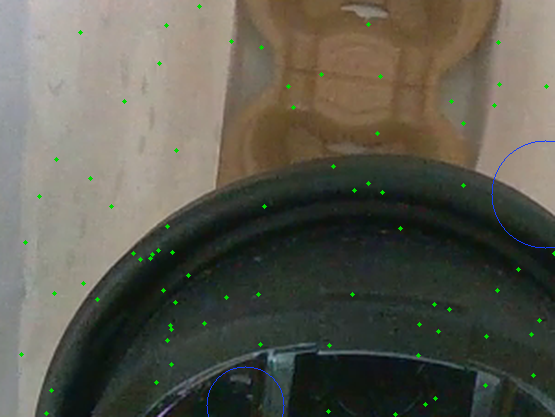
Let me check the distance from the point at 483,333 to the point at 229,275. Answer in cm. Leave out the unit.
3.1

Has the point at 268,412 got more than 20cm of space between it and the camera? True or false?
False

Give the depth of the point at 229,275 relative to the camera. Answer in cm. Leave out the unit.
8.7

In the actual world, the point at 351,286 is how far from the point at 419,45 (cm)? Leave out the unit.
22.2

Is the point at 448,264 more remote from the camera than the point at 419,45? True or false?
False

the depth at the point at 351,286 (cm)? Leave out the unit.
7.6

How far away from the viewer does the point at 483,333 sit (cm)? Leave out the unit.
7.2

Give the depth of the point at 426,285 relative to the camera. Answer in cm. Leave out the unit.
7.7

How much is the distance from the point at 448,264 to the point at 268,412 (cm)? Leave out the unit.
2.6

